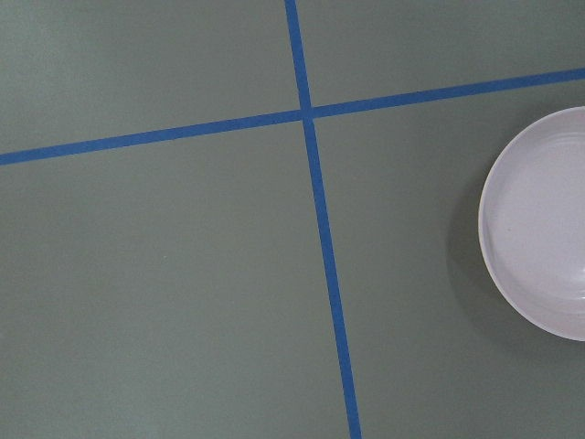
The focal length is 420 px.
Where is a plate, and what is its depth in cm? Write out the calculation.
Location: (533, 196)
Edge pixels: (531, 124), (531, 321)
Span in the image = 321 - 124 = 197 px
Physical span ≈ 16.6 cm
Distance from the camera = focal length × physical span / span in the image = 420 × 16.6 / 197 = 35.4 cm
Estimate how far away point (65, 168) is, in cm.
38.5
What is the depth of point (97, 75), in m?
0.385
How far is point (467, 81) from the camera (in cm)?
38.6
